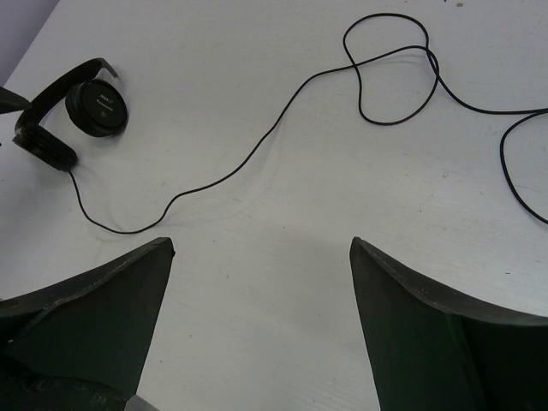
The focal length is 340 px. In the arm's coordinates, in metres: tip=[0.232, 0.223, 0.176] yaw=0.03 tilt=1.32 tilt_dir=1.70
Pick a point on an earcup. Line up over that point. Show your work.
Earcup: pixel (32, 137)
Spot straight below the gripper: (330, 301)
Gap right in the image ≈ -0.356 m
Gap up in the image ≈ 0.207 m
Image right, in the arm's axes = (cos(yaw), sin(yaw)) = (cos(0.03), sin(0.03)) = (1.000, 0.030)
Image up, in the arm's axes = (-sin(yaw), cos(yaw)) = (-0.030, 1.000)
Move = gap right × image right + gap up × image up = -0.356 × (1.000, 0.030) + 0.207 × (-0.030, 1.000) = (-0.362, 0.196) m
Target = tip + move = (0.232, 0.223) + (-0.362, 0.196) = (-0.130, 0.419) m
Distance to move = √((-0.362)² + 0.196²) = 0.412 m
Already lined up (within 0.02 m)? 0.412 ≥ 0.02, so no
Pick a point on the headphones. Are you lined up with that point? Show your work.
Headphones: pixel (96, 106)
Spot straight below the gripper: (330, 301)
Gap right in the image ≈ -0.269 m
Gap up in the image ≈ 0.238 m
Image right, in the arm's axes = (cos(yaw), sin(yaw)) = (cos(0.03), sin(0.03)) = (1.000, 0.030)
Image up, in the arm's axes = (-sin(yaw), cos(yaw)) = (-0.030, 1.000)
Move = gap right × image right + gap up × image up = -0.269 × (1.000, 0.030) + 0.238 × (-0.030, 1.000) = (-0.276, 0.230) m
Target = tip + move = (0.232, 0.223) + (-0.276, 0.230) = (-0.044, 0.453) m
Distance to move = √((-0.276)² + 0.230²) = 0.359 m
Lined up (within 0.02 m)? 0.359 ≥ 0.02, so no
